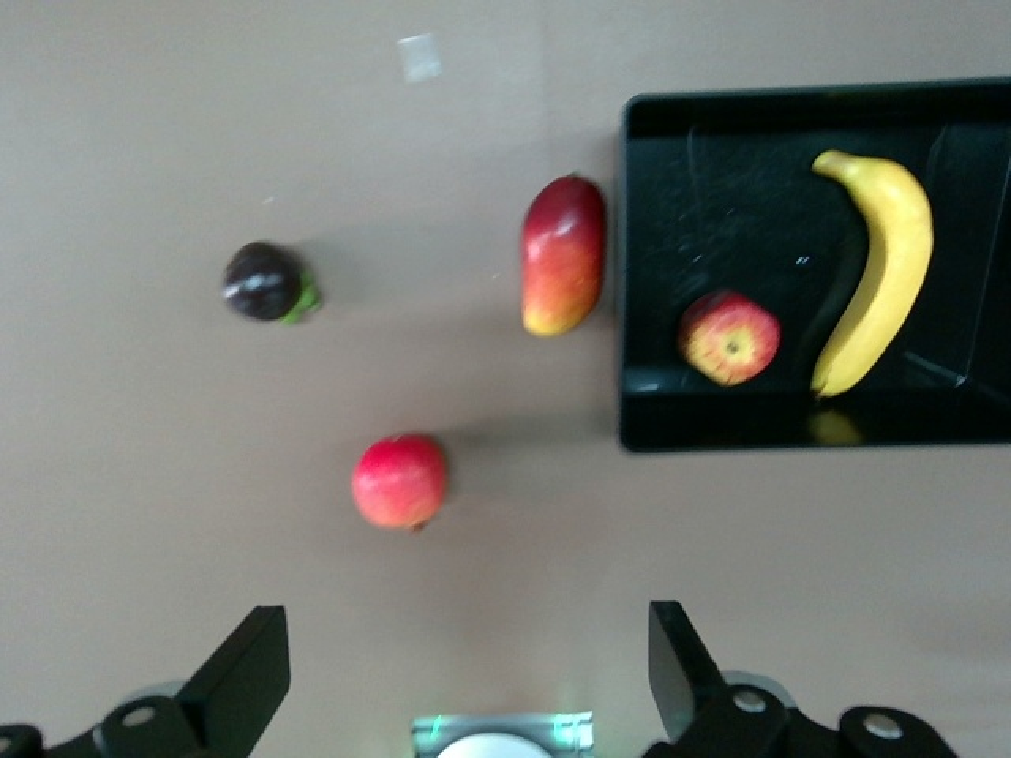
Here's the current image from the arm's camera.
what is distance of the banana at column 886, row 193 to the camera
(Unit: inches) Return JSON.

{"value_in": 17.5}

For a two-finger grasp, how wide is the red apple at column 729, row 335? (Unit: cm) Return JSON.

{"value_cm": 7.4}

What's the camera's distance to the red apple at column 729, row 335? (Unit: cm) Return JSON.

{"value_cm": 45.3}

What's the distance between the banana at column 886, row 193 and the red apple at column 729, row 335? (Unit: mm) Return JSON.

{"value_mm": 154}

